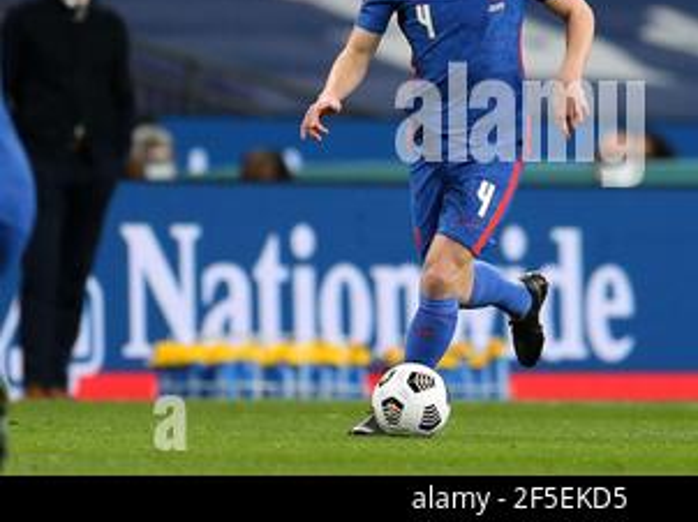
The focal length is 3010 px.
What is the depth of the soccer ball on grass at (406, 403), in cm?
999.2
